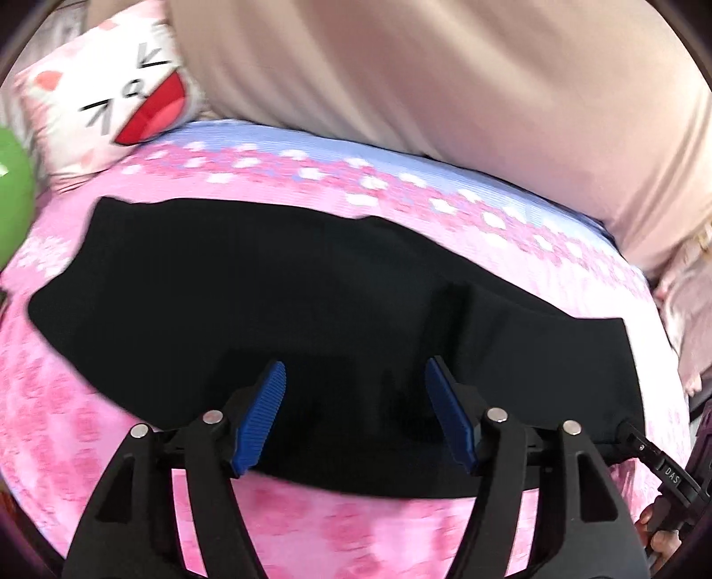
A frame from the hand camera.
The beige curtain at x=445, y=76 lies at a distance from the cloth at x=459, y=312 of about 0.319 meters.
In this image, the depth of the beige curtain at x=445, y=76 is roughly 0.274 meters.
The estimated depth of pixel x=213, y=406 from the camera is 0.137 meters.
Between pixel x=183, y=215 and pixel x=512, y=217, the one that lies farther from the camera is pixel x=512, y=217.
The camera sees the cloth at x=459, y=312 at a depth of 0.216 meters.
